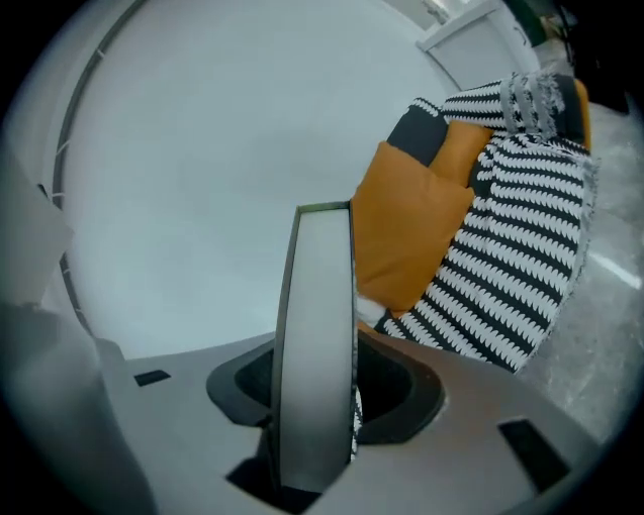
Q: Figure out whether the spot at (424, 215) or the spot at (232, 236) is nearer the camera.
A: the spot at (424, 215)
Q: From this vantage point, how far off is the spot at (307, 152)? Use cm. Round it. Say it as you would aloud.
A: fifty-two centimetres
Q: how much further back is the spot at (256, 316) compared to the spot at (437, 308)
Use cm. Round it. Say it as you would aloud.
A: thirty-four centimetres
Q: Depth check: is the spot at (214, 262) in front of the spot at (421, 177) from the camera's point of view? (yes/no)
A: no
Q: How far is it from the spot at (232, 236) over to the spot at (214, 262)? Use cm. Round it. Say it as you would aloud.
A: fifteen centimetres
